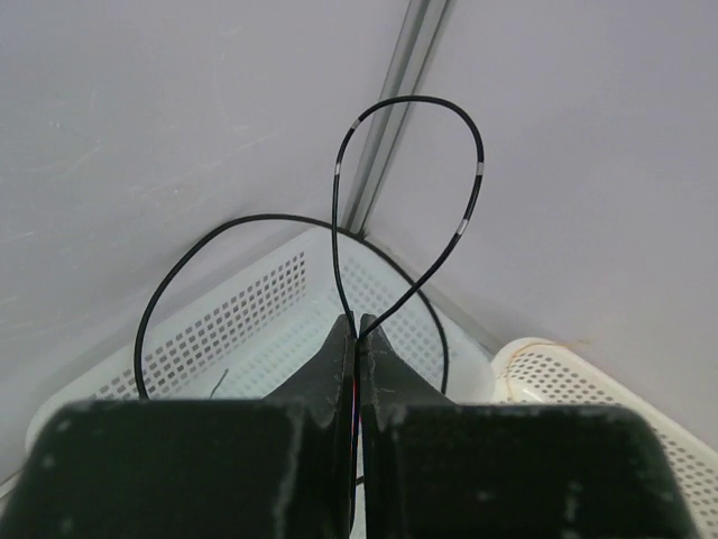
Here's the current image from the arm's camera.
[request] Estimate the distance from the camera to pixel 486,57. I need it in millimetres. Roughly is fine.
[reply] 411
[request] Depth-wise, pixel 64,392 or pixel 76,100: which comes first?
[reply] pixel 76,100
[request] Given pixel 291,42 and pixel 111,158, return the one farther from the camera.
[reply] pixel 291,42
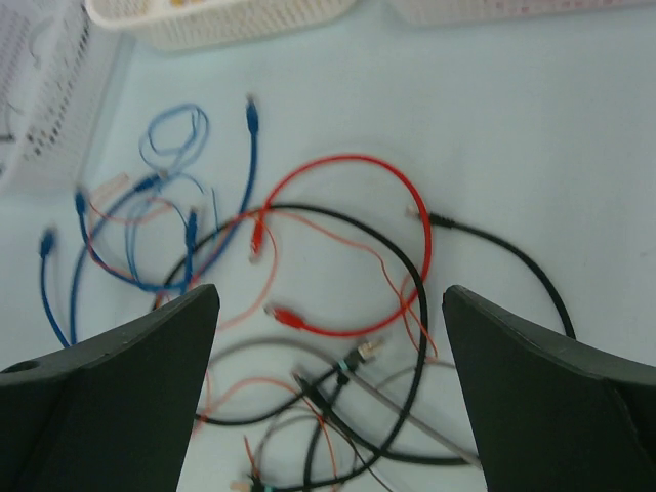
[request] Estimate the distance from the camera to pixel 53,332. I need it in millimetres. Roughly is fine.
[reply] 504
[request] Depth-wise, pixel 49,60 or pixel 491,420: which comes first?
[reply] pixel 491,420
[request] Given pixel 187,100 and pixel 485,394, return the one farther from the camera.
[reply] pixel 187,100
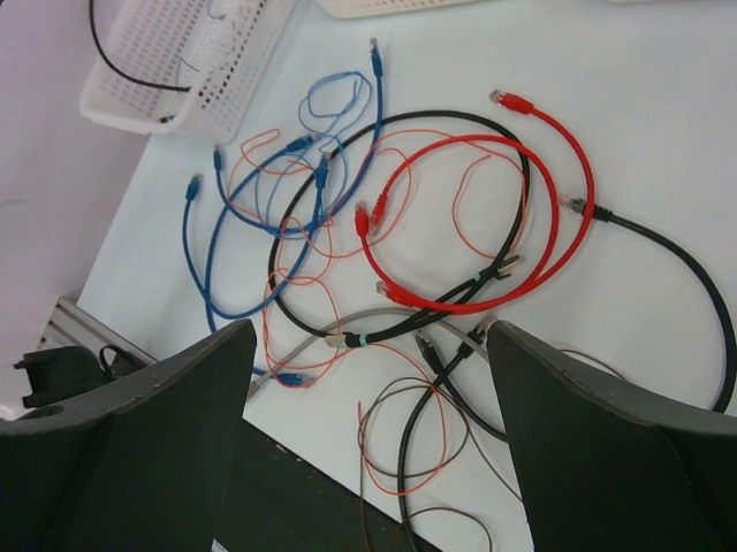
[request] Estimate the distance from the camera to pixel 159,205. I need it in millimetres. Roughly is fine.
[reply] 666
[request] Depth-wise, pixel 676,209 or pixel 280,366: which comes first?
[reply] pixel 676,209
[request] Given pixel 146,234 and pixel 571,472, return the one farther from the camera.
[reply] pixel 146,234
